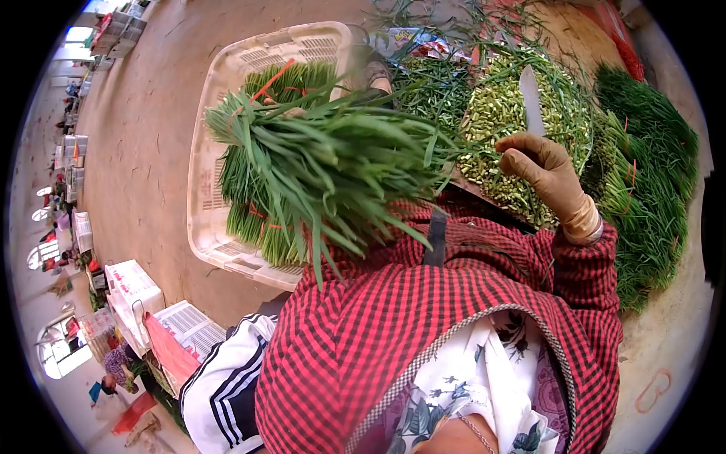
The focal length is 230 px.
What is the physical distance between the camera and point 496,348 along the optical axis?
6.63 inches

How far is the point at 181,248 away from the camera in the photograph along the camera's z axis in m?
1.14

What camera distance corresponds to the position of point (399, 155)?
0.21 metres

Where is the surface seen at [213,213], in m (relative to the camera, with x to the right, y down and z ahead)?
(-0.525, -0.057, 0.673)

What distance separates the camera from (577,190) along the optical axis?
17.6 cm

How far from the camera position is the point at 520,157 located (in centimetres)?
21.3

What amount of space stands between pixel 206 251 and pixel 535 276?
33.03 inches

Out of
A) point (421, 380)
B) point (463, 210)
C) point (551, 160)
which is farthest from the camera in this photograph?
point (463, 210)

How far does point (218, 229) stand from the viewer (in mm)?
708

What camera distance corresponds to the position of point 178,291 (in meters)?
1.25

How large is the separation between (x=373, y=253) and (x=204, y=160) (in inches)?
24.10

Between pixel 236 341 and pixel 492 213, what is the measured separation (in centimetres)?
68.8

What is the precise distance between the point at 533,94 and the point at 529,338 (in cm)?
47.1

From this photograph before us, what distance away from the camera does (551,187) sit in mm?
192

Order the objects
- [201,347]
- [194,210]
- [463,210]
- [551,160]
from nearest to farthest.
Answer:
[551,160], [463,210], [194,210], [201,347]

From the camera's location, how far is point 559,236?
24.0cm

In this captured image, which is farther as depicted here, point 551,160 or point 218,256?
point 218,256

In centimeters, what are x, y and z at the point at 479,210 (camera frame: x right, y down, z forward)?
(27.3, -4.7, 51.2)

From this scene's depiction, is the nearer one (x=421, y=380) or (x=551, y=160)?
(x=421, y=380)

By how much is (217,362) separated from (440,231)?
52.1cm

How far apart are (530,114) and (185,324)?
1772 mm

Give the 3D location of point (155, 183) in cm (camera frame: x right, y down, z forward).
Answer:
(-152.2, -33.5, 113.3)

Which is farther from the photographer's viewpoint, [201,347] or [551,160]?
[201,347]
